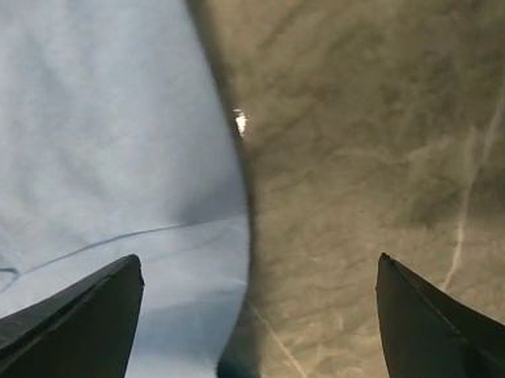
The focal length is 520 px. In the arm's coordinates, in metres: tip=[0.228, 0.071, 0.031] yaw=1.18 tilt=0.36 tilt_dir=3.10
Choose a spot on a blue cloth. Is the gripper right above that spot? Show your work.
Blue cloth: pixel (38, 136)
Spot straight below the gripper: (268, 227)
Error right in the image: about -0.071 m
Error up in the image: about 0.029 m
Image right, in the arm's axes = (cos(yaw), sin(yaw)) = (cos(1.18), sin(1.18)) = (0.381, 0.925)
Image up, in the arm's axes = (-sin(yaw), cos(yaw)) = (-0.925, 0.381)
Move = error right * image right + error up * image up = -0.071 * (0.381, 0.925) + 0.029 * (-0.925, 0.381) = (-0.054, -0.055) m
New position = tip + move = (0.228, 0.071) + (-0.054, -0.055) = (0.174, 0.016) m
Distance to move = sqrt((-0.054)^2 + (-0.055)^2) = 0.077 m
Lined up (within 0.02 m)? 0.077 >= 0.02, so no
